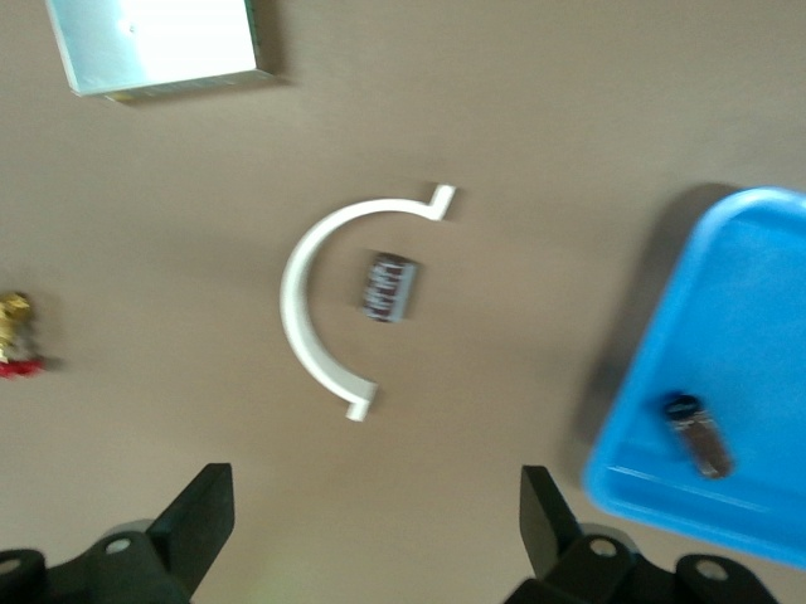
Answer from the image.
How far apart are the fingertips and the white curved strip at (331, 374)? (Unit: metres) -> Close to 0.23 metres.
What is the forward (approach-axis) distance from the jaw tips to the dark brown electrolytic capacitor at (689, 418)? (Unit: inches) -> I'd say 8 inches.
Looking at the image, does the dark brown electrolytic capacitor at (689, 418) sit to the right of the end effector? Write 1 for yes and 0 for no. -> 1
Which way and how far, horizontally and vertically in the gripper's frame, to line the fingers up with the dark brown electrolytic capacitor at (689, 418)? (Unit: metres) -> Go 0.22 metres right and 0.04 metres down.
